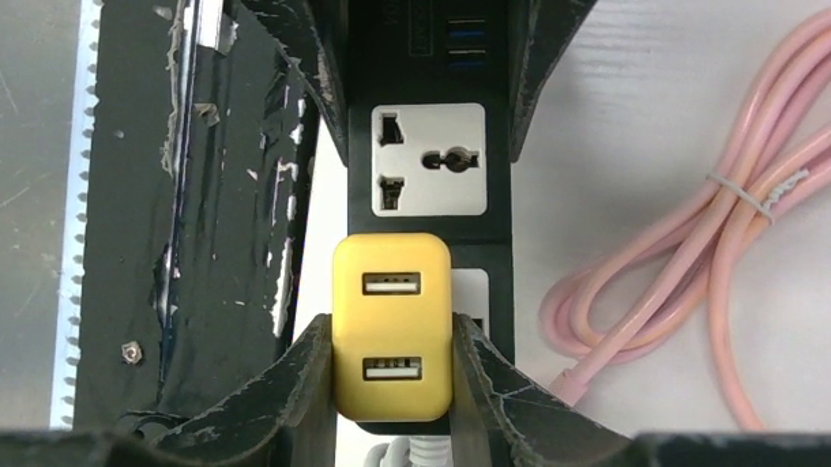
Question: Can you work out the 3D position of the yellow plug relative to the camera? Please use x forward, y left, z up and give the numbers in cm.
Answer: (12.7, 0.2, -0.2)

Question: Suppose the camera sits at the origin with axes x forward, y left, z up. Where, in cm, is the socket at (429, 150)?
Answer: (17.4, -0.9, 3.2)

